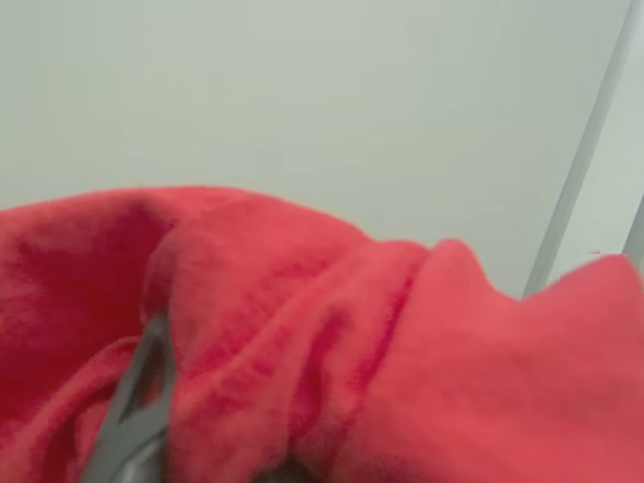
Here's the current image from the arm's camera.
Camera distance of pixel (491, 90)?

Approx. 991 millimetres

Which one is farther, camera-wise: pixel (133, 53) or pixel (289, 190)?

Pixel (289, 190)

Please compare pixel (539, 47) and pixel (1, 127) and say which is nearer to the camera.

Pixel (1, 127)

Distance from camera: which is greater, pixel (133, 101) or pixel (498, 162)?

Pixel (498, 162)

